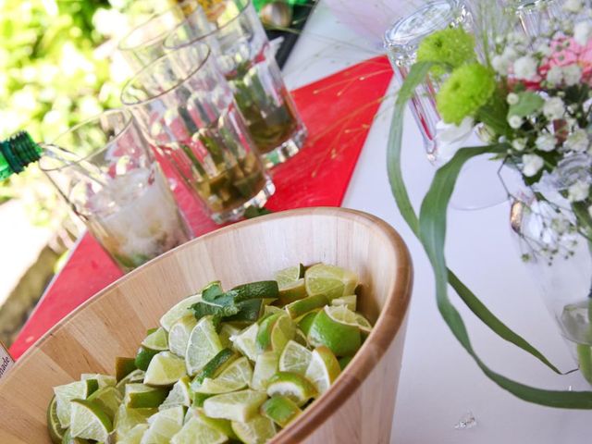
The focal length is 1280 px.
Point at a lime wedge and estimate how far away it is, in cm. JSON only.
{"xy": [235, 405], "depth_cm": 70.9}
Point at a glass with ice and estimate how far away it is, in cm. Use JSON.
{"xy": [116, 188], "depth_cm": 108.4}
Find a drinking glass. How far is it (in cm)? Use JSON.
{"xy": [199, 130], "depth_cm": 110.2}
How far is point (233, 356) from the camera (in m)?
0.764
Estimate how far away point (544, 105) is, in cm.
66.2
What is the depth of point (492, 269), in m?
0.881
